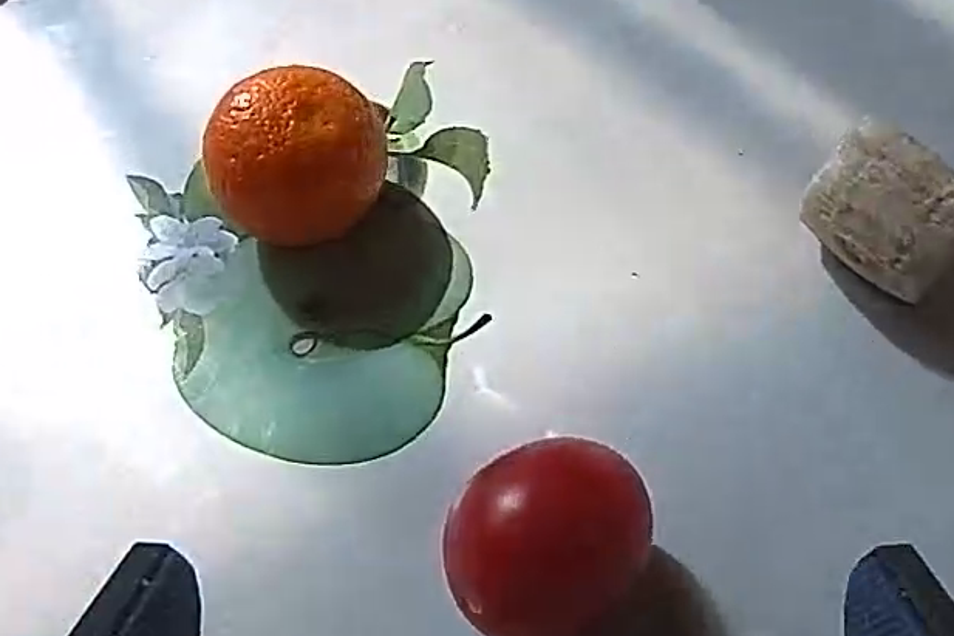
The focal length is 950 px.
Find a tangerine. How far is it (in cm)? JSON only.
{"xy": [291, 141], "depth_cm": 16.7}
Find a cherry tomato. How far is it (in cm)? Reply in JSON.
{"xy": [548, 533], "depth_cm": 12.5}
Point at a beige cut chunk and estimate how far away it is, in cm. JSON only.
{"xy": [892, 211], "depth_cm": 15.8}
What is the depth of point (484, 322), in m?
0.174
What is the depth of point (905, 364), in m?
0.166
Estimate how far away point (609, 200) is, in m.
0.190
